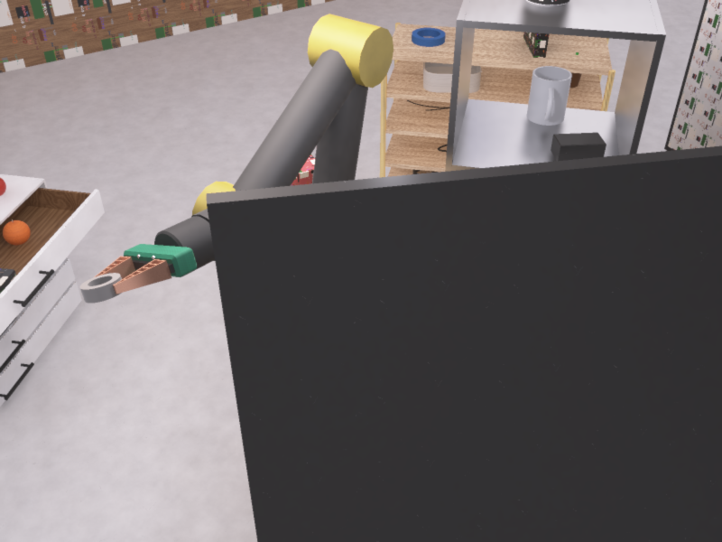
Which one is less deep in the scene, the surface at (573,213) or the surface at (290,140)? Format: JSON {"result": "surface at (573,213)"}
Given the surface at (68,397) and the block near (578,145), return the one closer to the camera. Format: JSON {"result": "block near (578,145)"}
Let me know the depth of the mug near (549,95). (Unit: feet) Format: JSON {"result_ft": 4.5}
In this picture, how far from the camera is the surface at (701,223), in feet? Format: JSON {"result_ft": 2.9}
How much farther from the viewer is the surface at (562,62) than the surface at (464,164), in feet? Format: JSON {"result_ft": 3.4}
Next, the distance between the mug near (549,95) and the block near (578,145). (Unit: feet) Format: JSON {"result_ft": 0.4}
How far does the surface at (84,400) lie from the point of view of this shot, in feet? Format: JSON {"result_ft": 6.9}
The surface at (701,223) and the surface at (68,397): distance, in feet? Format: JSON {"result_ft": 5.9}
